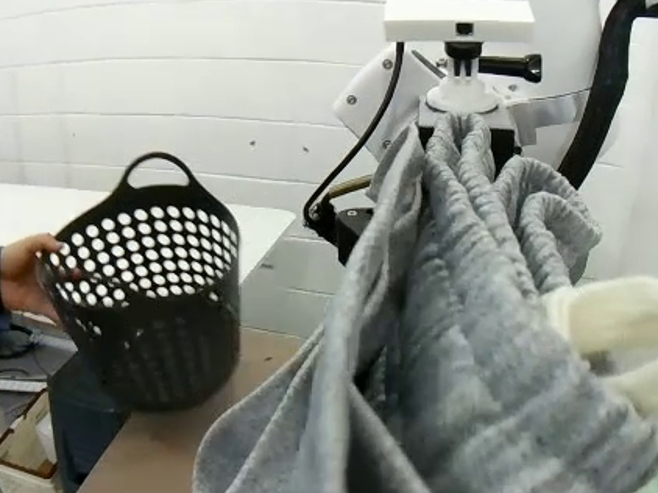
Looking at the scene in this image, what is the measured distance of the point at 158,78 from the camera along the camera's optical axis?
5.557 ft

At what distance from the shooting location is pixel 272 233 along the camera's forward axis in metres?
1.261

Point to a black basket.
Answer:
[150,303]

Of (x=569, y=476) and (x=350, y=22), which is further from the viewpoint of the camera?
(x=350, y=22)

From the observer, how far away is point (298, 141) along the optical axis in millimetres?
1690

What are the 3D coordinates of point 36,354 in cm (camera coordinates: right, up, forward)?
(-113.0, -39.8, 194.4)

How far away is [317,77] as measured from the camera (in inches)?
63.87

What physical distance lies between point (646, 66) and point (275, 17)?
1088 millimetres

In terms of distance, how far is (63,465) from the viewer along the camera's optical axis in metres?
1.195

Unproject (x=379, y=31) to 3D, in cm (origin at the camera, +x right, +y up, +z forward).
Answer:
(14.7, 62.4, 155.6)

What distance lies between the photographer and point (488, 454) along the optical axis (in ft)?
0.284

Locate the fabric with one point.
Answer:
(449,437)

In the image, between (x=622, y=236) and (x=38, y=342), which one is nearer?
(x=622, y=236)

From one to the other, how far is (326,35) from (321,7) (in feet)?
0.284

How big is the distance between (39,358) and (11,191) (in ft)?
2.494

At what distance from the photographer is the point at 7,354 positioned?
6.297ft

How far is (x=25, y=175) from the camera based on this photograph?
189.8 cm

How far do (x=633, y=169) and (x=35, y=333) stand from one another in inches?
88.19
